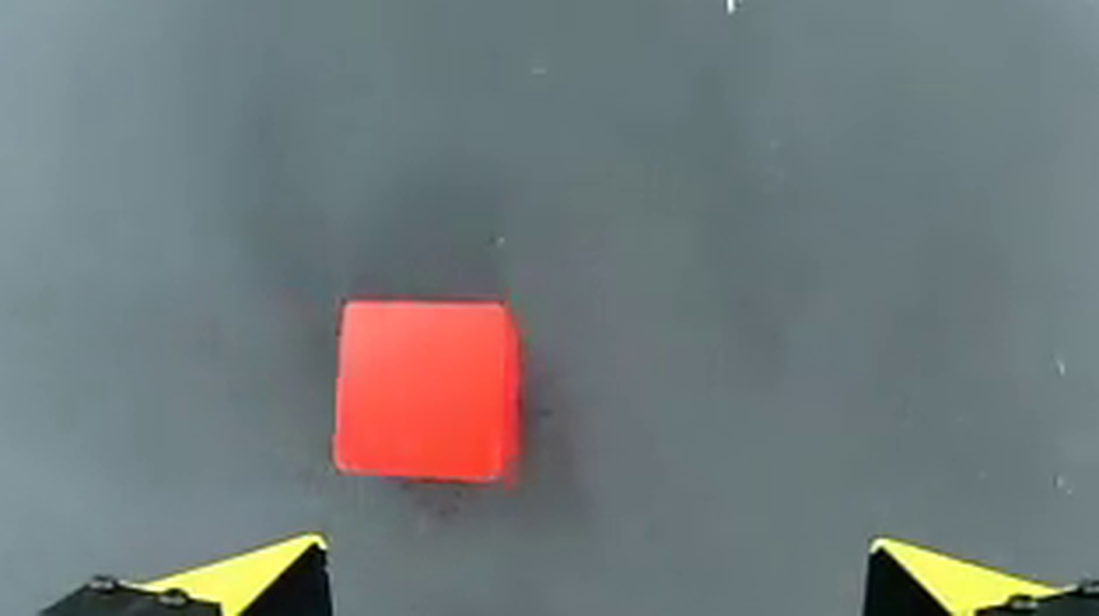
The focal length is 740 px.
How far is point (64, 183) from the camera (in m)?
0.156
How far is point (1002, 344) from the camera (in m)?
0.154
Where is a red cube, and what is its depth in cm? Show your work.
Position in the image: (432, 369)
Endpoints: (337, 392), (519, 392)
Apparent size = 519 − 337 = 182 px
Real size ≈ 3.2 cm
Distance from the camera = focal length × real size / apparent size = 740 × 3.2 / 182 = 13.0 cm
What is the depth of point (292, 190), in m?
0.157
